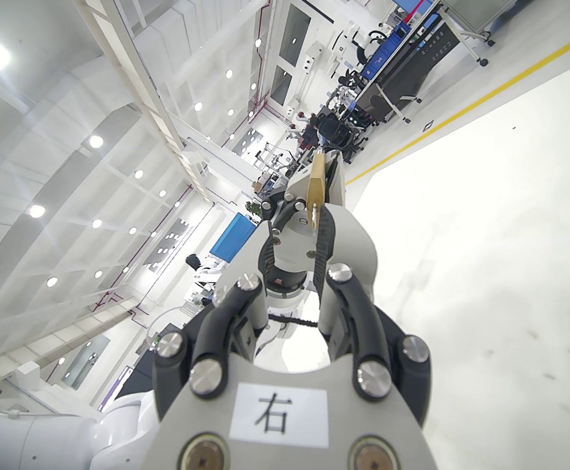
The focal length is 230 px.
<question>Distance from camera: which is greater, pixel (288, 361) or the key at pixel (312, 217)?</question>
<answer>pixel (288, 361)</answer>
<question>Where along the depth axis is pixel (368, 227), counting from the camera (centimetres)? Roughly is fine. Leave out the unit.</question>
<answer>55</answer>
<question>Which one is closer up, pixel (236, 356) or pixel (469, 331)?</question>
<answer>pixel (236, 356)</answer>
